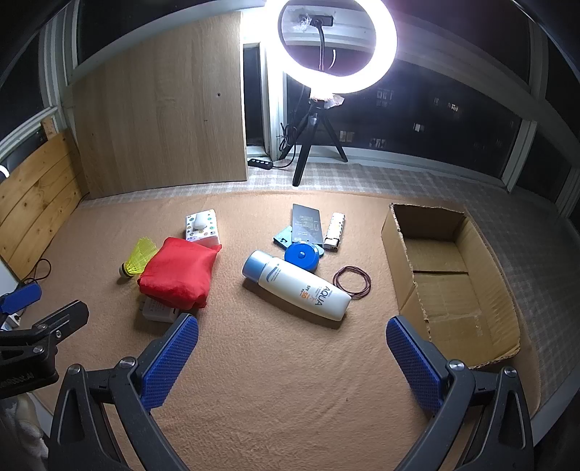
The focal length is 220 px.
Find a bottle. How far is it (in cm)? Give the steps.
Pixel: (282, 278)
Edge pixels: (246, 261), (345, 309)
Span in the image = √((345 - 246)² + (309 - 261)²) = 110 px
True span ≈ 14.2 cm
Depth = focal length · true span / span in the image = 220 · 14.2 / 110 = 28.4 cm
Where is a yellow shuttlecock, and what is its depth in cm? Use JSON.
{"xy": [145, 247], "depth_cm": 31.8}
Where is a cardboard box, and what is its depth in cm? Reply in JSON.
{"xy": [452, 291], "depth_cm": 28.0}
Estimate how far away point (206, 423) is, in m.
0.179
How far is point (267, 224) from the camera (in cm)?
38.5
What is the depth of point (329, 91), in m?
0.353
